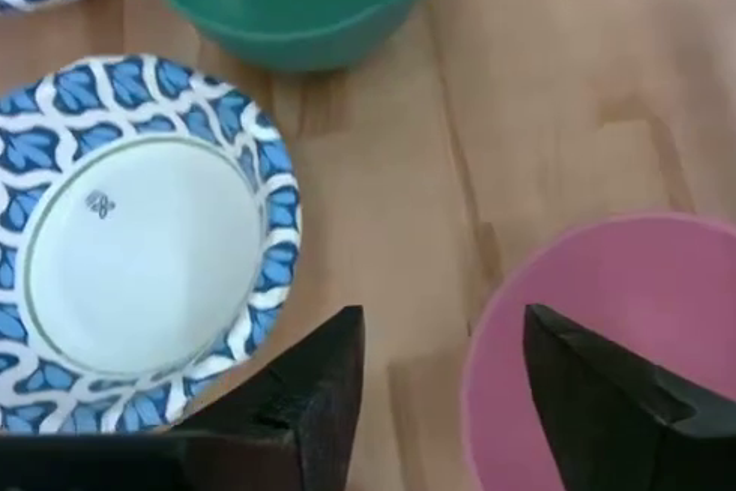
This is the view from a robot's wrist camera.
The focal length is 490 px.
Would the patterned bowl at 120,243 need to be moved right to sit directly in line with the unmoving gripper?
yes
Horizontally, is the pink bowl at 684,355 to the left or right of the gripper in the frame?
right
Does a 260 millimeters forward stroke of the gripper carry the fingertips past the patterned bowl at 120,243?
yes
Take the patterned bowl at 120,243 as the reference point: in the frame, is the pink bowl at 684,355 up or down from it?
down
